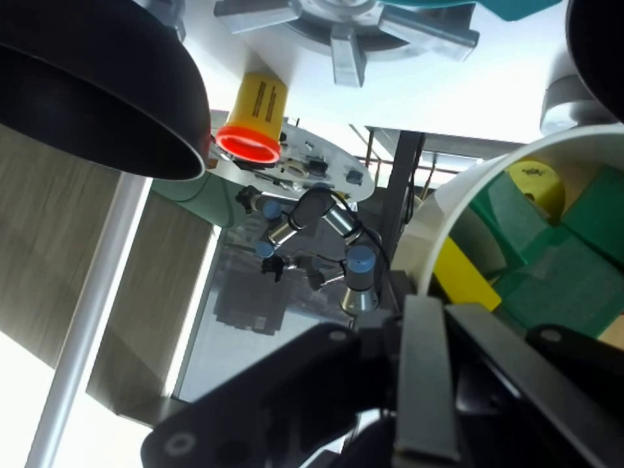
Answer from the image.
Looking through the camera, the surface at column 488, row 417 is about 94 mm away.
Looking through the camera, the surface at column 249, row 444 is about 83 mm away.
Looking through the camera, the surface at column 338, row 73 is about 293 mm away.
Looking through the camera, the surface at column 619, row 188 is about 170 mm away.
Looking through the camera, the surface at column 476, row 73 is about 291 mm away.
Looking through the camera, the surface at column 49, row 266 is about 2444 mm away.
